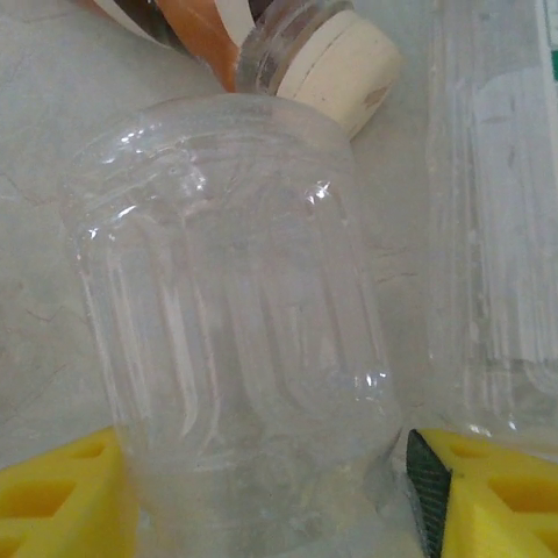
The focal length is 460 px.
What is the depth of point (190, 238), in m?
0.073
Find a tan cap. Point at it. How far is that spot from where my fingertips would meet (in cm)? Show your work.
Where the fingertips would meet: at (279, 452), depth ≈ 9.3 cm
Tan cap: at (345, 69), depth ≈ 10.4 cm
Forward = object depth − fingertip depth = 10.4 − 9.3 = 1.1 cm
Right of the fingertips ≈ 1.5 cm
Down from the fingertips ≈ -8.3 cm
Distance = √(forward² + right² + down²) = √(1.1² + 1.5² + (-8.3)²) = 8.5 cm
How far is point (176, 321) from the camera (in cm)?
7.3
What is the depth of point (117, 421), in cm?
7.8
